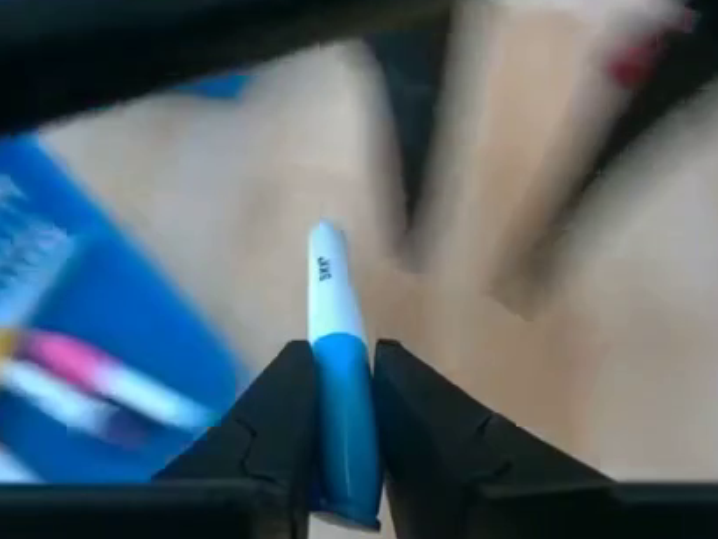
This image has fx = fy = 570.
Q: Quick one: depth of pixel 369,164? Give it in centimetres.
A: 23.9 cm
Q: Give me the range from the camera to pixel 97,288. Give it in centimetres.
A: 22.1 cm
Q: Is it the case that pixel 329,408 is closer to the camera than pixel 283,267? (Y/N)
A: Y
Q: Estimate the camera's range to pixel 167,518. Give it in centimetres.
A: 3.4 cm
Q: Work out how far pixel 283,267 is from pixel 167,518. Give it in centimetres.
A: 18.5 cm
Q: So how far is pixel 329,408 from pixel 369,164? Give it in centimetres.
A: 16.6 cm
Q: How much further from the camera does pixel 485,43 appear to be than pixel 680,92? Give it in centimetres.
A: 13.3 cm
